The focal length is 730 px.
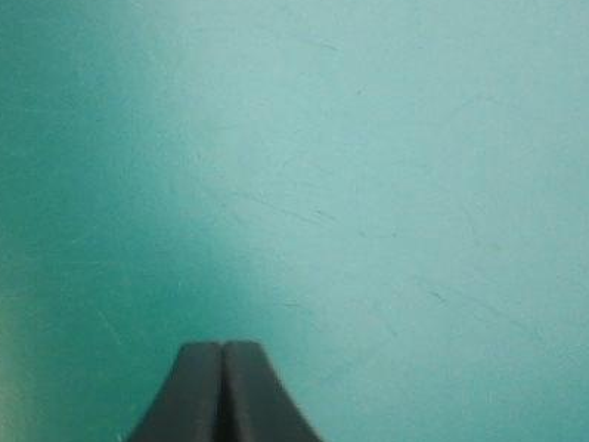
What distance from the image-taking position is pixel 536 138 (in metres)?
0.338

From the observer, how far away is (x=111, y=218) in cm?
31.6

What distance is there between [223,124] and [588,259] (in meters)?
0.170

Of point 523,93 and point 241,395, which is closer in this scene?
point 241,395

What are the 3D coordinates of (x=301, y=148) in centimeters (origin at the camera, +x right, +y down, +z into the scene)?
(0.3, -3.2, 32.7)

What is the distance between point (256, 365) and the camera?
106 millimetres

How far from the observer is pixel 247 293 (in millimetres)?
320

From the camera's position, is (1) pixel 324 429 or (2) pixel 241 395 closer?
(2) pixel 241 395

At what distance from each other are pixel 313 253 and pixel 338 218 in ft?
0.063

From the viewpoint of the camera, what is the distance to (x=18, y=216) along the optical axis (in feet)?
1.022

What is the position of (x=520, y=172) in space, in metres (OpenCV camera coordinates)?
(0.099, -0.022, 0.337)

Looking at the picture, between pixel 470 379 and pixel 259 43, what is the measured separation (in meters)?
0.174

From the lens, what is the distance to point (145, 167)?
1.046 ft

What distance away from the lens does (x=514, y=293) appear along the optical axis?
33.3cm

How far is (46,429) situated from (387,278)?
161 millimetres

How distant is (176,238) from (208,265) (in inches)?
0.73

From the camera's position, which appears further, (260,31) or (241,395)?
(260,31)

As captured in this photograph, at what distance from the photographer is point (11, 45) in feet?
1.037

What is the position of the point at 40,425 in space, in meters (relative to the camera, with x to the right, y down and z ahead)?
(-0.108, 0.087, 0.307)

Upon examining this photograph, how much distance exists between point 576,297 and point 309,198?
12.3 cm

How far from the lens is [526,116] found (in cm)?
33.9
